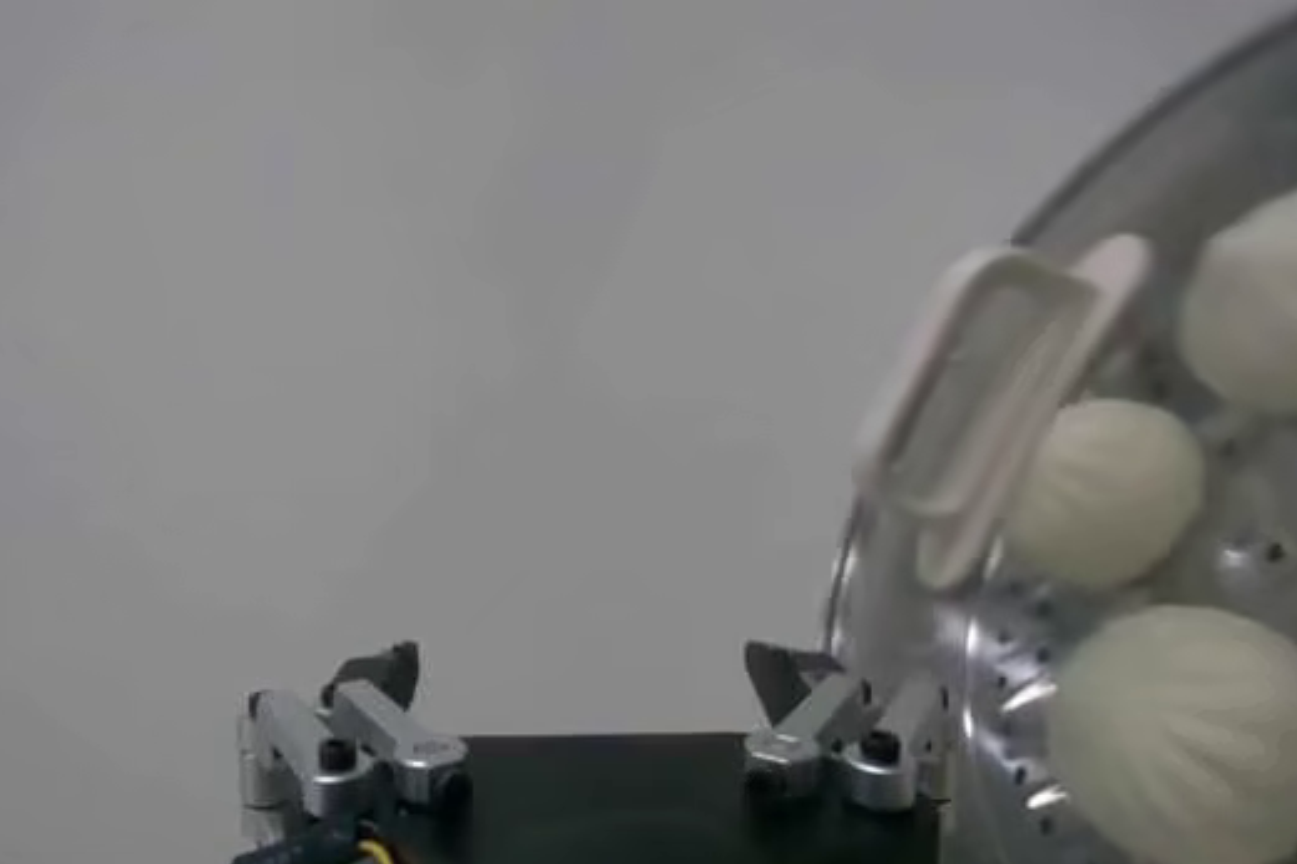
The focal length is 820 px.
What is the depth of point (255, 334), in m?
0.573
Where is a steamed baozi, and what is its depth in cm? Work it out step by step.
Location: (1106, 504)
Endpoints: (1064, 581), (1154, 410)
Apparent size = √((1154 - 1064)² + (581 - 410)²) = 193 px
Physical size ≈ 7.4 cm
Distance from the camera = focal length × physical size / apparent size = 820 × 7.4 / 193 = 31.4 cm
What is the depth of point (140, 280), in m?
0.569
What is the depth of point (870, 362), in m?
0.574
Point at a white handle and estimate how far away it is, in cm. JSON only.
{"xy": [1084, 295], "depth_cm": 24.3}
